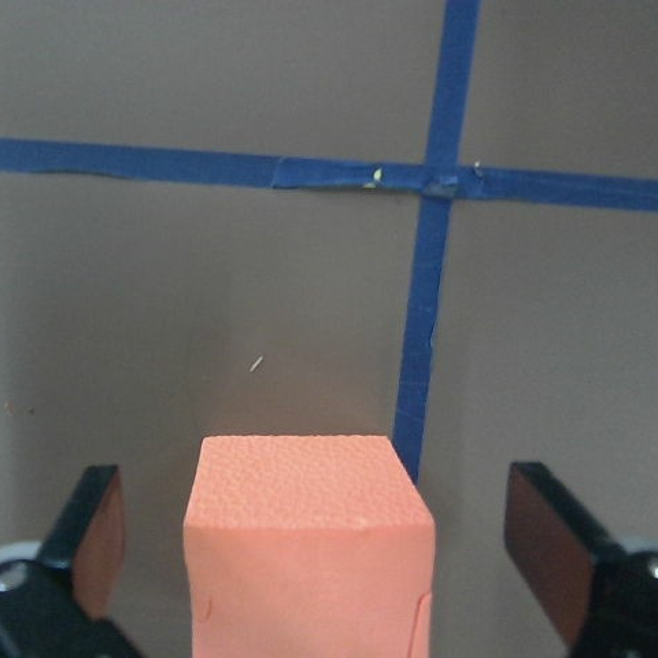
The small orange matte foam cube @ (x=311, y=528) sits 1.2 cm from the gripper's fingertips.
